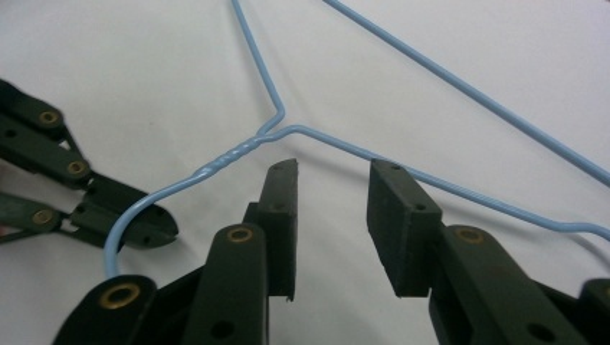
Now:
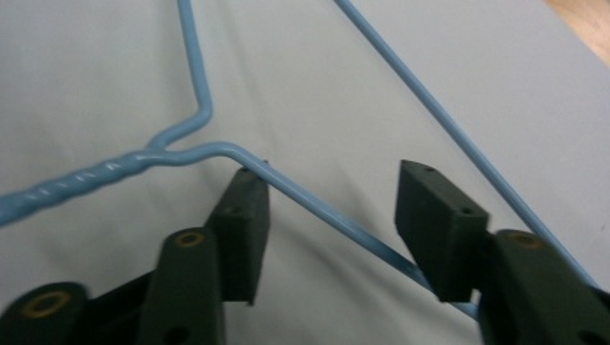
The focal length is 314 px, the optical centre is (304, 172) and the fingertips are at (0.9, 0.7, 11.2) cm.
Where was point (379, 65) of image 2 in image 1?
[391, 51]
